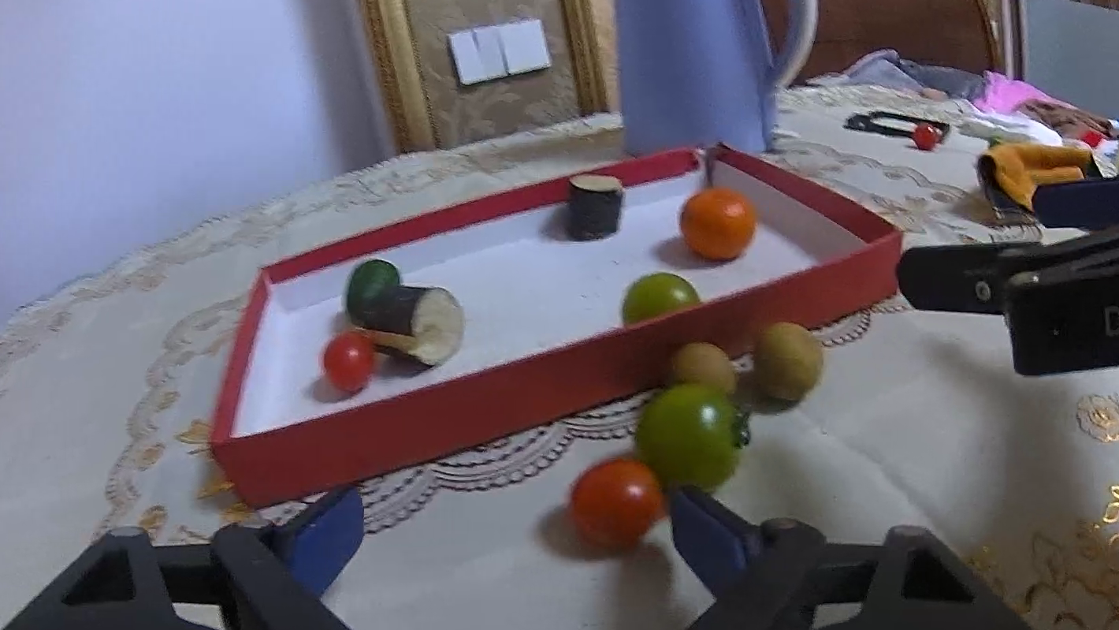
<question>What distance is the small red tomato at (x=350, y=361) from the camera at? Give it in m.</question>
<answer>roughly 0.256m</answer>
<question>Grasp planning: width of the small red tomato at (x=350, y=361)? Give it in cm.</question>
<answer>roughly 2.7cm</answer>
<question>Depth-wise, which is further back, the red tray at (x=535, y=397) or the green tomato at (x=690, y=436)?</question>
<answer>the red tray</answer>
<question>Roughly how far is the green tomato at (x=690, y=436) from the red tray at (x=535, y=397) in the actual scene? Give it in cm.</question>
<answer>roughly 6.5cm</answer>
